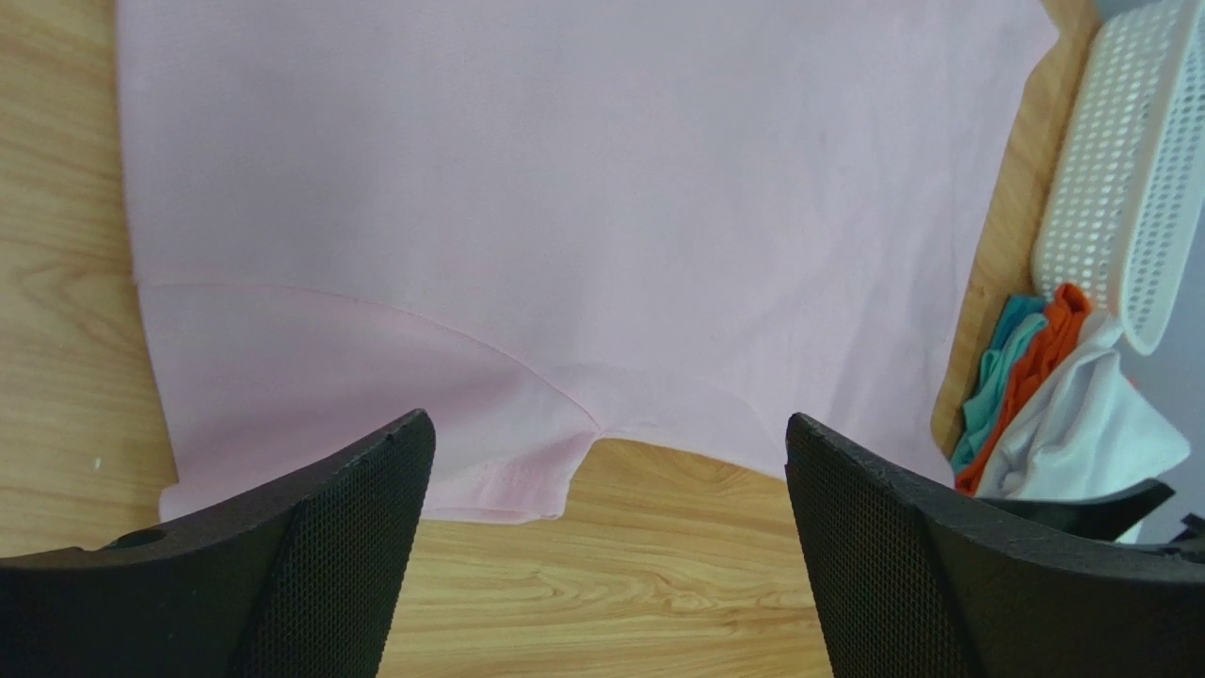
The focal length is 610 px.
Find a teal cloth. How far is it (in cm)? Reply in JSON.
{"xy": [1022, 321], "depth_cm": 57.8}
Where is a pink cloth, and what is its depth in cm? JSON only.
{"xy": [570, 222], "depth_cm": 26.7}
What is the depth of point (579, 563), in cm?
30.6
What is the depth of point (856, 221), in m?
0.409
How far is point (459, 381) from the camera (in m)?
0.247
